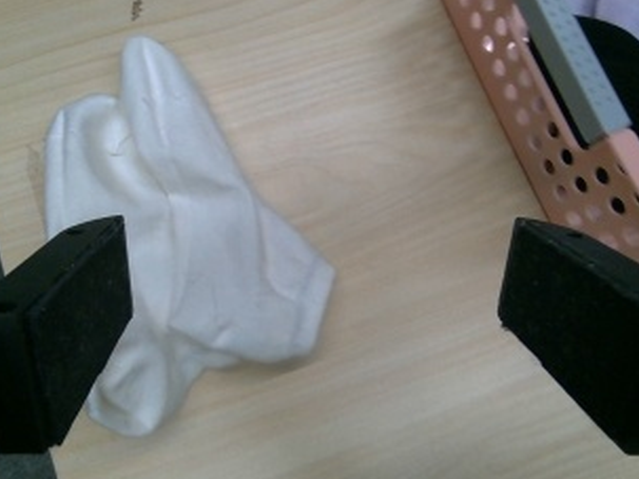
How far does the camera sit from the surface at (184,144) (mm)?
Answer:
Around 239 millimetres.
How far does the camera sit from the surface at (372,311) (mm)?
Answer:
Around 249 millimetres.
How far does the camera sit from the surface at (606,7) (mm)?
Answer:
Around 275 millimetres.
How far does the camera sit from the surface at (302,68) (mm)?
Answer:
Around 268 millimetres.
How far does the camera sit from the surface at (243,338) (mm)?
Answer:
Around 224 millimetres.
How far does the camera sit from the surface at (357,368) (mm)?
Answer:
Around 243 millimetres.
